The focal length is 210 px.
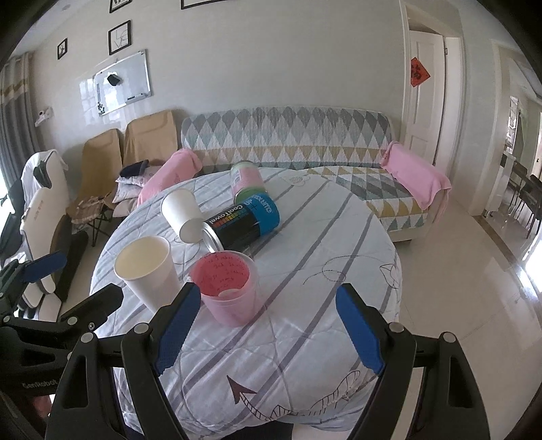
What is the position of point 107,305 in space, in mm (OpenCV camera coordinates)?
(-99, 46, 96)

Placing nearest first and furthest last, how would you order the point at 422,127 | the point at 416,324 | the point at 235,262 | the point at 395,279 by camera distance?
the point at 235,262, the point at 395,279, the point at 416,324, the point at 422,127

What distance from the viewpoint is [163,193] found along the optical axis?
0.487 metres

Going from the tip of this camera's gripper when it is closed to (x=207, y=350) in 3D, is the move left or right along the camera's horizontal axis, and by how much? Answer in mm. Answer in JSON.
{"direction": "left", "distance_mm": 67}

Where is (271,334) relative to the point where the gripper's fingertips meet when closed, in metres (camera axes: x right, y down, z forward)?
(0.003, 0.076, 0.081)

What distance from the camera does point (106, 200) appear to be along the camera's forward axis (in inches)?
46.05

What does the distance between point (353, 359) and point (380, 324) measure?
5.89 inches

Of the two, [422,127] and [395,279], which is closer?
[395,279]

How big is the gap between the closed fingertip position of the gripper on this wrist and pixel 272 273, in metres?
0.152

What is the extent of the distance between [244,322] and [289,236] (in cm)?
16.5

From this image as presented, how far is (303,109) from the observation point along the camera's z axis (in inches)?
50.53

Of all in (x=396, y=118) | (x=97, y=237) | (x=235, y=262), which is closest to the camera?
(x=235, y=262)

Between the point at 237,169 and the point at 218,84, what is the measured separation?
49.62 inches

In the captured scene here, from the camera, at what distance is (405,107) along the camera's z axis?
130.0 cm

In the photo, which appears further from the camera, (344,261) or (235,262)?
(344,261)

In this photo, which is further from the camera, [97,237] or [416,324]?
[97,237]

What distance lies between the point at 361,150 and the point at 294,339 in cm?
148.9

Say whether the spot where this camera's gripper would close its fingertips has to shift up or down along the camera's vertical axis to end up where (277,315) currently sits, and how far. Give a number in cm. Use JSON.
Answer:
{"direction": "down", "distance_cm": 6.0}

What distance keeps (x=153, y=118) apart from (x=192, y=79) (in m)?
0.425

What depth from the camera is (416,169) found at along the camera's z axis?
3.391 feet

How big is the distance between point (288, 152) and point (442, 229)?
1.511 m

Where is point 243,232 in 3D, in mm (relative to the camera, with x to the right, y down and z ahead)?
(-34, 0, 293)

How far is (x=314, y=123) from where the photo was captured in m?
1.270

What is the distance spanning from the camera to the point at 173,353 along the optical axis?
70mm

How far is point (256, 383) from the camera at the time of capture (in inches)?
6.56

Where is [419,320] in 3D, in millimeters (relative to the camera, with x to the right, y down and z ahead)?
(847, 494, 856)

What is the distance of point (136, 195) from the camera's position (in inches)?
47.40
